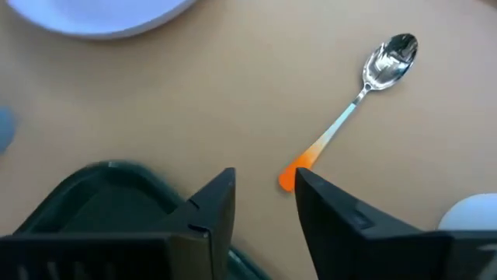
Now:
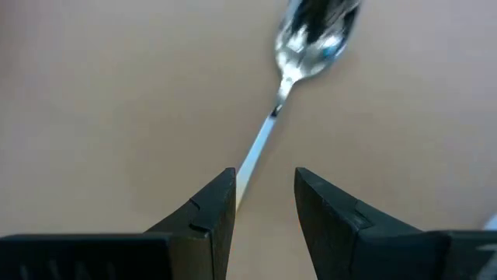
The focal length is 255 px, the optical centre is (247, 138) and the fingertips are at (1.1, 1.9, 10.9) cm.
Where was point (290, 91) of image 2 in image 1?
[365, 94]
